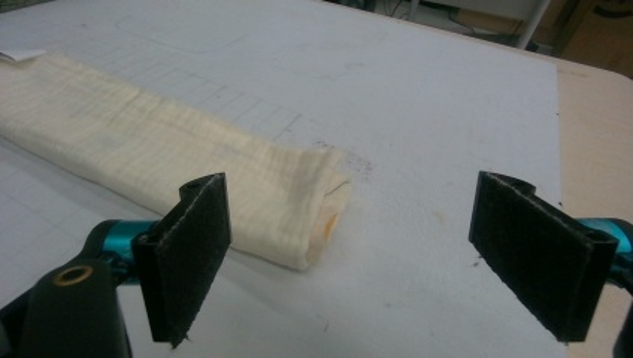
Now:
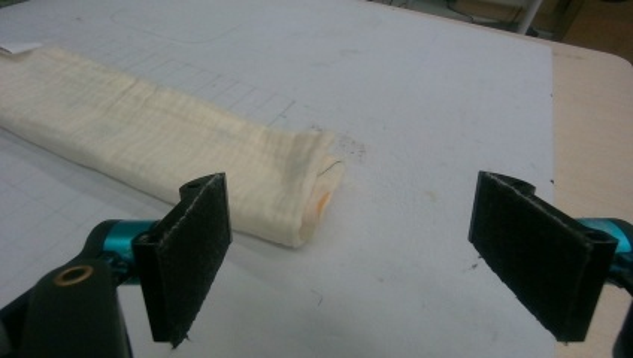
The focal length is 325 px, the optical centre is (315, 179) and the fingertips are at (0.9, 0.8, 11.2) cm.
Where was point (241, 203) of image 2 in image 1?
[246, 223]
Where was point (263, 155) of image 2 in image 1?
[269, 173]
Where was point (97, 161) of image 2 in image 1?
[100, 175]
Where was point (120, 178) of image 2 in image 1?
[122, 192]
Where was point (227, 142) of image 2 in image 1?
[232, 158]
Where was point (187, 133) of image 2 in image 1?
[191, 147]
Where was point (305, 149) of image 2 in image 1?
[312, 168]
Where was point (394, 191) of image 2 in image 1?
[401, 211]
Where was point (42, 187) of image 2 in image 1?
[42, 199]
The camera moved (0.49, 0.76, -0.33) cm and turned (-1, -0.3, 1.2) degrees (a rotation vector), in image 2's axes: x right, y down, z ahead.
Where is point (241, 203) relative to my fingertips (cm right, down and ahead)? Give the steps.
Match in image 1: (246, 223)
Lens distortion: small
Without the rotation = (246, 223) rotated by (1, 0.3, -1.2) degrees = (249, 219)
Shift in y = 219 - 203 = 16 px
Pixels from centre = 219 - 179 = 40 px
Depth = (focal length × move down - pixels from centre × move ahead) / shift = (325 × 0.76 - 40 × (-0.33)) / 16 = (247 - (-13.2)) / 16 = 260.2 / 16 = 16.3 cm
Right of the camera = (x - centre x) × depth / focal length = (241 - 315) × 16.3 / 325 = -3.7 cm
Down from the camera = (y - centre y) × depth / focal length = (203 - 179) × 16.3 / 325 = 1.2 cm
Offset = (right, down, depth) - fingertips = (-3.7, 1.2, 16.3) - (0.9, 0.8, 11.2) = (-4.6, 0.4, 5.1) cm
Would closing now pinch that exact spot? no
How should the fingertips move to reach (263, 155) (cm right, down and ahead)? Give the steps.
Match in image 1: (269, 173)
Lens distortion: small
Without the rotation = (269, 173) rotated by (1, 0.3, -1.2) degrees = (271, 168)
Shift in y = 168 - 155 = 13 px
Pixels from centre = 168 - 179 = -11 px
Depth = (focal length × move down - pixels from centre × move ahead) / shift = (325 × 0.76 - (-11) × (-0.33)) / 13 = (247 - 3.63) / 13 = 243.37 / 13 = 18.7 cm
Right of the camera = (x - centre x) × depth / focal length = (263 - 315) × 18.7 / 325 = -3.0 cm
Down from the camera = (y - centre y) × depth / focal length = (155 - 179) × 18.7 / 325 = -1.4 cm
Offset = (right, down, depth) - fingertips = (-3.0, -1.4, 18.7) - (0.9, 0.8, 11.2) = (-3.9, -2.2, 7.5) cm
Would closing now pinch that exact spot? no
